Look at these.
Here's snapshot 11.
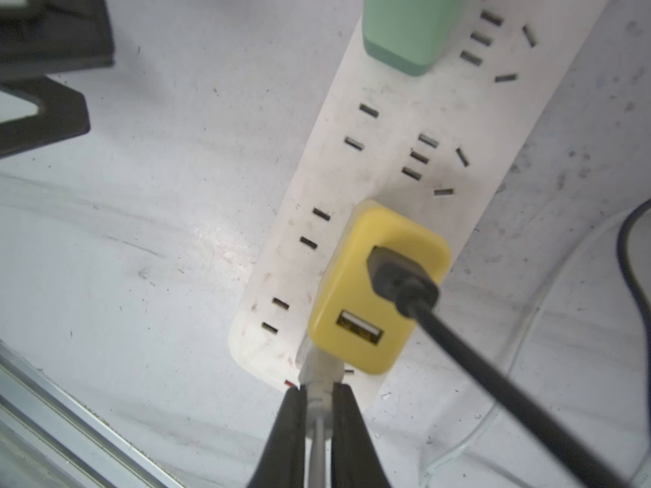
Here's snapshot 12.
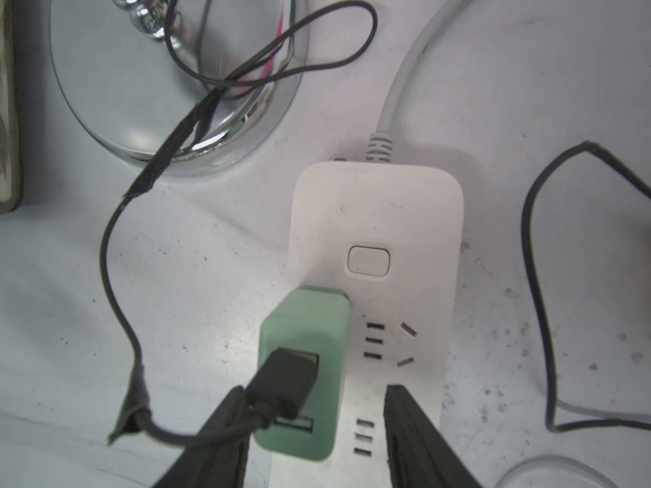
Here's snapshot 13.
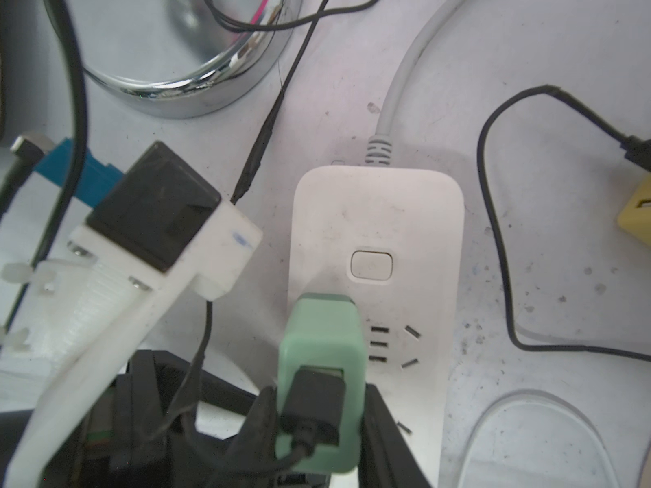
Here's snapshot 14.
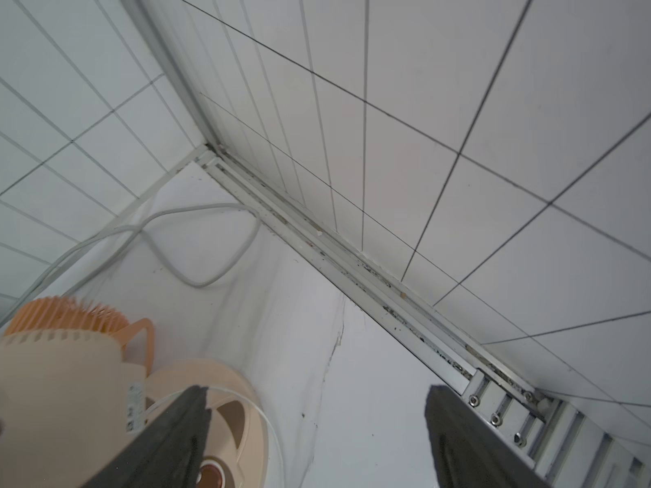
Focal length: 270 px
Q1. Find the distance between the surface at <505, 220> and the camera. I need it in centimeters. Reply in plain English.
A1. About 20 centimeters from the camera.

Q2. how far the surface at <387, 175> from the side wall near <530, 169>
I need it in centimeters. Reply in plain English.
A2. Looks like 12 centimeters.

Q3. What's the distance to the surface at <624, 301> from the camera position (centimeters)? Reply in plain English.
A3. Close to 18 centimeters.

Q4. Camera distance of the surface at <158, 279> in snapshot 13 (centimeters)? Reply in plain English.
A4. Roughly 8 centimeters.

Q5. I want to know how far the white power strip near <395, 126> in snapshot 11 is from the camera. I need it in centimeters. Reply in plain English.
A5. About 13 centimeters.

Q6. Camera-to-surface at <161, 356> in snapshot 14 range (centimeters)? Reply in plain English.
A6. The camera is 41 centimeters from the surface at <161, 356> in snapshot 14.

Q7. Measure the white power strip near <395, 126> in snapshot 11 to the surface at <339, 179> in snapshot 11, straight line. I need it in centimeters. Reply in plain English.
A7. It comes to 3 centimeters.

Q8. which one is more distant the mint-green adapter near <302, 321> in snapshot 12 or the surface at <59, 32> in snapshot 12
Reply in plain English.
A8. The surface at <59, 32> in snapshot 12 is the more distant one.

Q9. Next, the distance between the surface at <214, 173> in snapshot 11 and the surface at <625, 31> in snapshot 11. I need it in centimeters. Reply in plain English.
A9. Somewhere around 19 centimeters.

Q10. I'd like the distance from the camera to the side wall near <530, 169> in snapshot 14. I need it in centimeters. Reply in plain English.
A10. About 16 centimeters.

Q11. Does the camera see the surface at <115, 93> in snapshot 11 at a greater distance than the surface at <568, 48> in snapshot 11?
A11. yes

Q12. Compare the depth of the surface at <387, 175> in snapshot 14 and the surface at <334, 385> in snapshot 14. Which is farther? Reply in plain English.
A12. The more distant is the surface at <334, 385> in snapshot 14.

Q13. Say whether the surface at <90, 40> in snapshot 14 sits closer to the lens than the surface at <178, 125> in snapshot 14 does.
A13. yes

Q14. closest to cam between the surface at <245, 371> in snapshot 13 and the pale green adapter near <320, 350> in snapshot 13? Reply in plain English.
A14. I'd say the pale green adapter near <320, 350> in snapshot 13.

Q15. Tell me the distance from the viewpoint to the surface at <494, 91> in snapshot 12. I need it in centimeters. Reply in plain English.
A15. Looks like 14 centimeters.

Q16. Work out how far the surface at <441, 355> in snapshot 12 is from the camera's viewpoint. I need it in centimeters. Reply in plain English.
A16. Looks like 12 centimeters.

